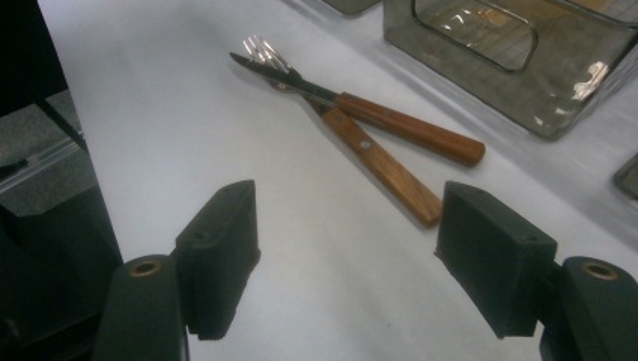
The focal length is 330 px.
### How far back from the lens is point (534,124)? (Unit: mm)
~189 mm

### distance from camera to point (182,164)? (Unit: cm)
~22.5 cm

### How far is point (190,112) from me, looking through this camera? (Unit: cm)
~25.2 cm

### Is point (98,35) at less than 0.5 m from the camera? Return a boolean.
True

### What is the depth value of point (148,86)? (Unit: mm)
~276 mm

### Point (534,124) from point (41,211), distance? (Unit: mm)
~1309 mm

